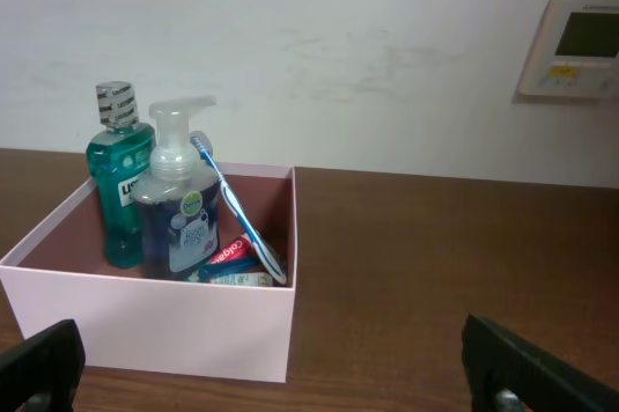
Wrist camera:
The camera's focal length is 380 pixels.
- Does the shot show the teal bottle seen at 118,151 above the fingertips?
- Yes
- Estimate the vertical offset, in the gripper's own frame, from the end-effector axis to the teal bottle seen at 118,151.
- 21 millimeters down
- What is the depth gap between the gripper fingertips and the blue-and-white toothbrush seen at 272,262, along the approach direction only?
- 223 millimeters
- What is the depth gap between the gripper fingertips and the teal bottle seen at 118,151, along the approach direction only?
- 236 millimeters
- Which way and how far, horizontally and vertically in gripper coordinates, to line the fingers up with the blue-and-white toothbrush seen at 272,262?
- 8 millimeters to the right, then 123 millimeters down
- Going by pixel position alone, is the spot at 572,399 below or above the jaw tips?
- Below
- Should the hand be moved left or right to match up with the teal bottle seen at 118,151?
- Left
